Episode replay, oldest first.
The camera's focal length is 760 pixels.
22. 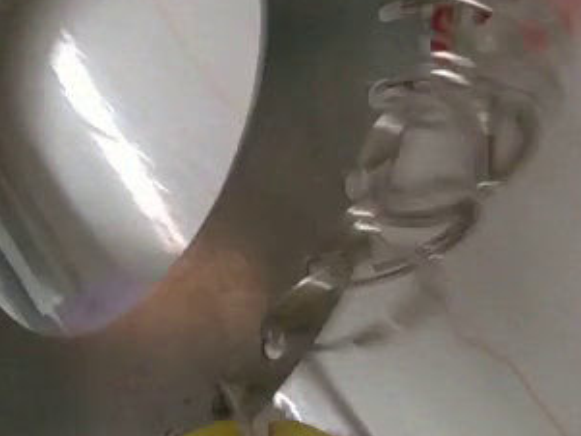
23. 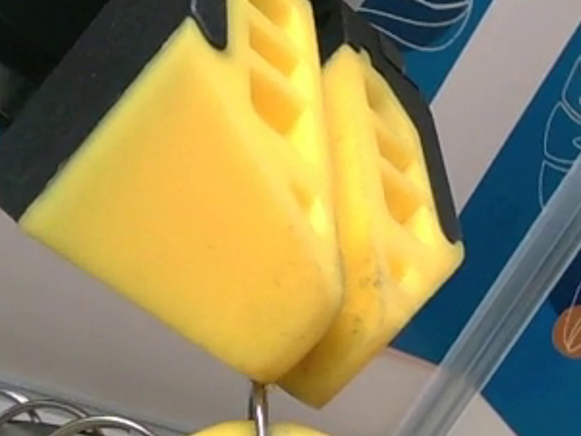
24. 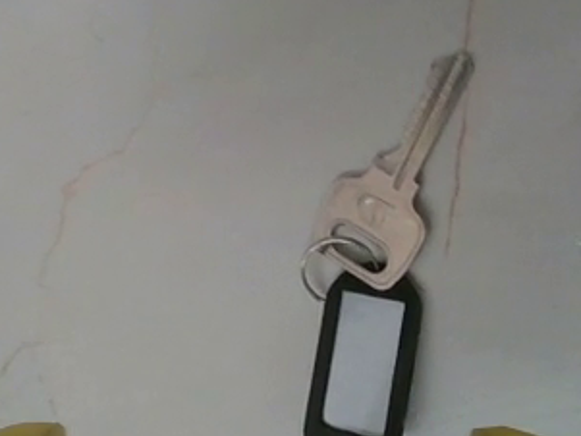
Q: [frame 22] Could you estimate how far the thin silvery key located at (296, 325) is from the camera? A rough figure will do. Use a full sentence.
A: Measured from the camera, the thin silvery key located at (296, 325) is 124 millimeters away.
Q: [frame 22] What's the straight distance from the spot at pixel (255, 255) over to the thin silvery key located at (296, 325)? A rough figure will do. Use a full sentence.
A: The 3D distance between the spot at pixel (255, 255) and the thin silvery key located at (296, 325) comes to 15 millimeters.
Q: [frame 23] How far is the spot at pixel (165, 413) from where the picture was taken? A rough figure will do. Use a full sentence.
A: The picture puts the spot at pixel (165, 413) at a depth of 833 millimeters.
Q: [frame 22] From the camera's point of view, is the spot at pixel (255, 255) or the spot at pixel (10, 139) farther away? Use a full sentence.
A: Of the two, the spot at pixel (10, 139) and the spot at pixel (255, 255), the farther is the spot at pixel (10, 139).
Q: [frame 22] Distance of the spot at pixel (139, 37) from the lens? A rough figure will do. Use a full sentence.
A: Measured from the camera, the spot at pixel (139, 37) is 177 millimeters away.
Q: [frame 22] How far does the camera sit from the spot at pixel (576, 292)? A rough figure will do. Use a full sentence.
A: The estimated depth of the spot at pixel (576, 292) from the camera is 166 millimeters.
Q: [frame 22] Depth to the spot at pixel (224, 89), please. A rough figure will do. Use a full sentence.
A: The z-distance from the camera to the spot at pixel (224, 89) is 174 millimeters.
